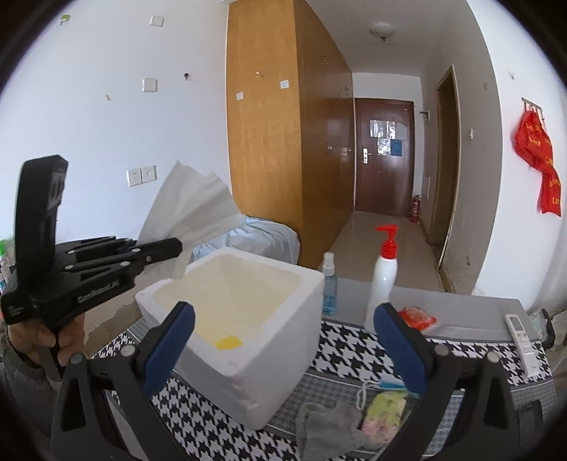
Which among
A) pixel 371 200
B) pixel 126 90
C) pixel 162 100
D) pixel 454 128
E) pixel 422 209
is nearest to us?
pixel 126 90

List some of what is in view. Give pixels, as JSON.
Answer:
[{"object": "cloth", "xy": [329, 426]}]

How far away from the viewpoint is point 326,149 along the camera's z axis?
1.806 meters

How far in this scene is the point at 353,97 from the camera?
2983 millimetres

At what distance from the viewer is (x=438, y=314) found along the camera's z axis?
0.365 m

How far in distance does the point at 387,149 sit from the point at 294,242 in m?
2.805

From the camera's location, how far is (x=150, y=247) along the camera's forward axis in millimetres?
159

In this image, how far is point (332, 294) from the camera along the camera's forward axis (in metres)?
0.409

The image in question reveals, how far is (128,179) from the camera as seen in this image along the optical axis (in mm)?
872

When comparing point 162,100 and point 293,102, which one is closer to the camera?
point 162,100

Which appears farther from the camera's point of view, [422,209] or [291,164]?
[422,209]

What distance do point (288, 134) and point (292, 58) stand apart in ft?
1.862

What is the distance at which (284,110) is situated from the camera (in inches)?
48.75

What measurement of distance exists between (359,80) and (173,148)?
11.240 feet

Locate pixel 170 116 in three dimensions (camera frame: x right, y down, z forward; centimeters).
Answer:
(-67.1, -74.1, 100.0)

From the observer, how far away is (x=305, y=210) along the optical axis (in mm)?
1524

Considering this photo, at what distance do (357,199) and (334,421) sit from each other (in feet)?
12.593

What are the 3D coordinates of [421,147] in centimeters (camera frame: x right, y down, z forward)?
(228.1, -156.1, 283.2)
